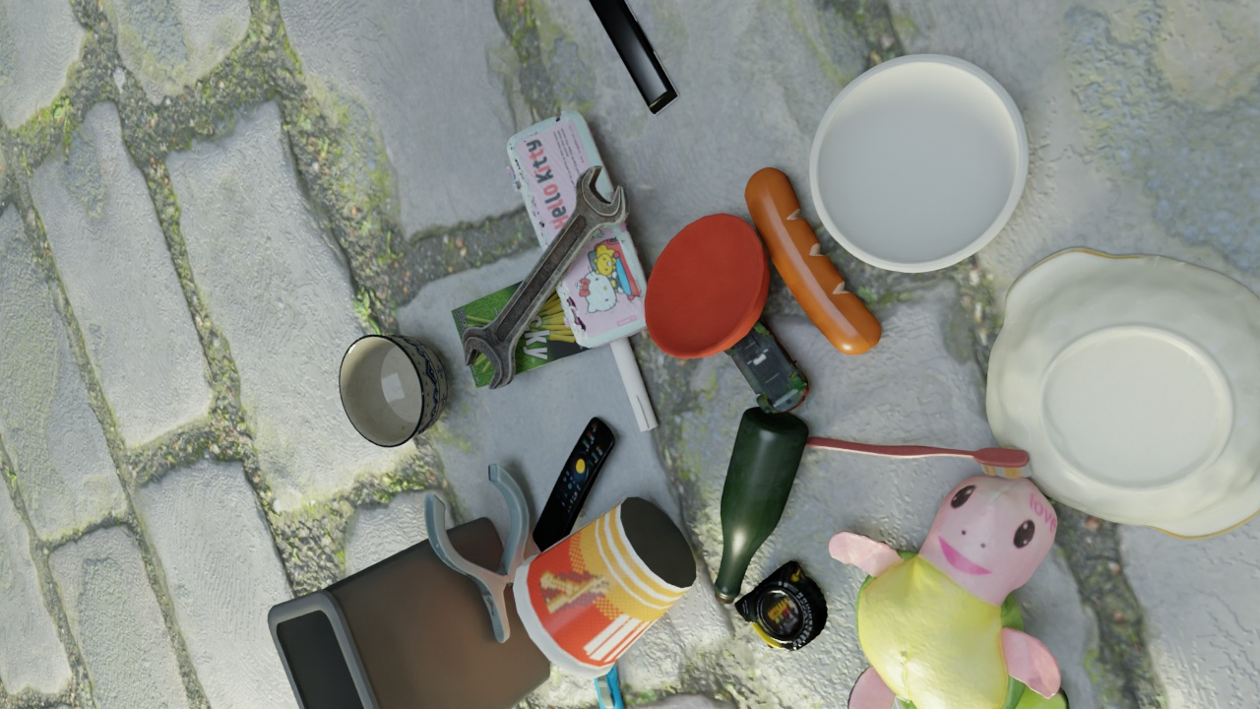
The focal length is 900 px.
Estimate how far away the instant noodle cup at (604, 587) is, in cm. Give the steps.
Opposite edges: (535, 645), (666, 514)
Actual size: about 16.5 cm
Size in pixels = sqrt((666 - 535)^2 + (645 - 514)^2) = 185 px
Depth = focal length * actual size / size in pixels = 900 * 16.5 / 185 = 80.3 cm
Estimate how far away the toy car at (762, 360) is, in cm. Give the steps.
Opposite edges: (744, 337), (795, 408)
Actual size: about 7.1 cm
Size in pixels = sqrt((795 - 744)^2 + (408 - 337)^2) = 87 px
Depth = focal length * actual size / size in pixels = 900 * 7.1 / 87 = 73.4 cm
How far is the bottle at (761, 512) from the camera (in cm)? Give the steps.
Opposite edges: (782, 412), (720, 599)
Actual size: about 16.5 cm
Size in pixels = sqrt((782 - 720)^2 + (599 - 412)^2) = 197 px
Depth = focal length * actual size / size in pixels = 900 * 16.5 / 197 = 75.4 cm
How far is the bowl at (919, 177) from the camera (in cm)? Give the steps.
Opposite edges: (808, 166), (1028, 166)
Actual size: about 15.8 cm
Size in pixels = 1028 - 808 = 220 px
Depth = focal length * actual size / size in pixels = 900 * 15.8 / 220 = 64.6 cm
